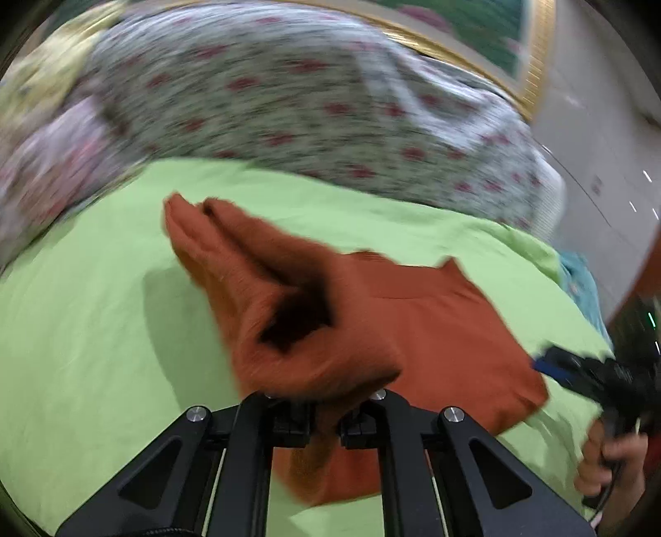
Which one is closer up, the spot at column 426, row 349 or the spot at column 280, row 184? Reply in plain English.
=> The spot at column 426, row 349 is nearer the lens.
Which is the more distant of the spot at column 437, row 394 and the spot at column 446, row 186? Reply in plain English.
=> The spot at column 446, row 186 sits farther back.
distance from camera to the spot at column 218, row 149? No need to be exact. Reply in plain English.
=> Around 43 cm.
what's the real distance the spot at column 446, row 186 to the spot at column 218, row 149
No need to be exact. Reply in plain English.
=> ~52 cm
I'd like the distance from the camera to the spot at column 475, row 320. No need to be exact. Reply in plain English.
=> 33 cm.
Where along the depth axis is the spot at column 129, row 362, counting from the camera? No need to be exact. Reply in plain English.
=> About 18 cm.
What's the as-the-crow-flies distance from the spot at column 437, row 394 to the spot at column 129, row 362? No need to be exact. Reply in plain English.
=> Looks like 32 cm.
